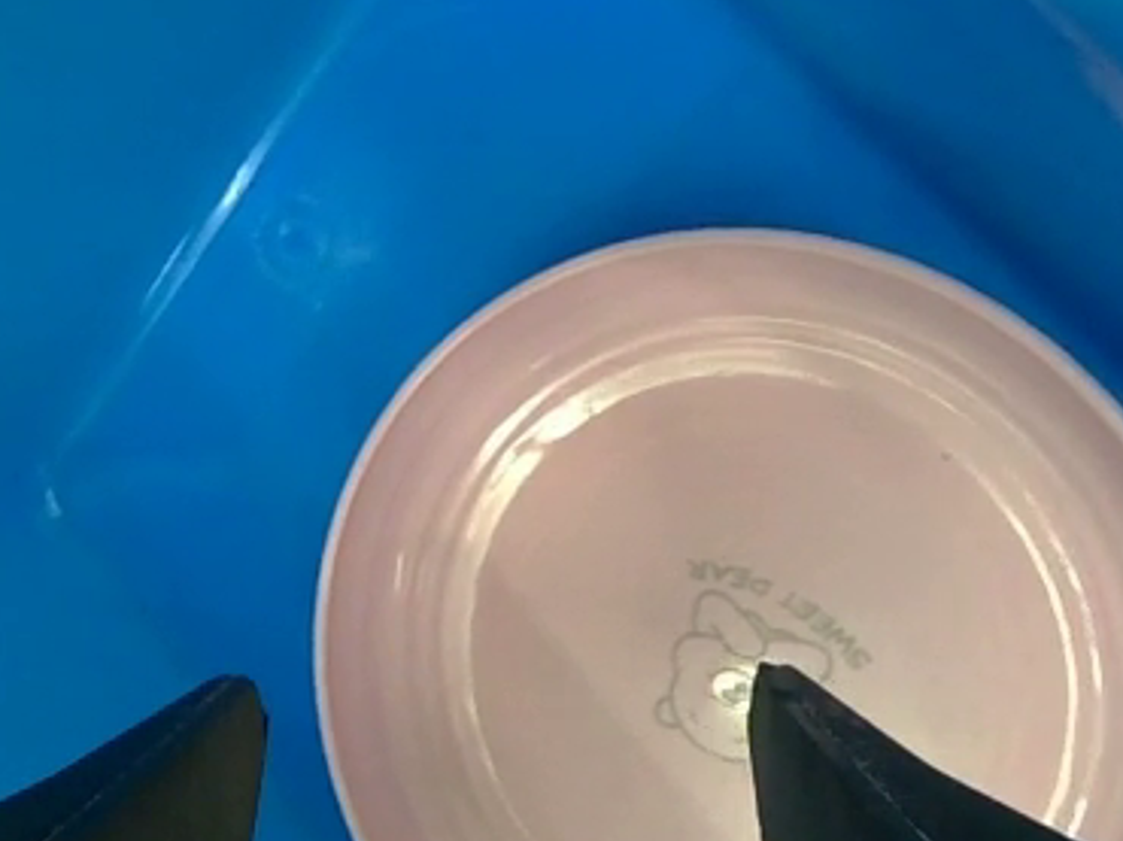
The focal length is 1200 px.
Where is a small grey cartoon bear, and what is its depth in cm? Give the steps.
Location: (705, 702)
Edge pixels: (701, 745), (768, 626)
Apparent span = √((768 - 701)² + (745 - 626)²) = 137 px
Real span ≈ 3.0 cm
Distance = focal length · real span / apparent span = 1200 · 3.0 / 137 = 26.3 cm
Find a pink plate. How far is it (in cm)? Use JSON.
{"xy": [705, 456], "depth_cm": 24.8}
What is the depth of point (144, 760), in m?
0.111
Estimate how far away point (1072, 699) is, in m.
0.226
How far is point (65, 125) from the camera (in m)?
0.277
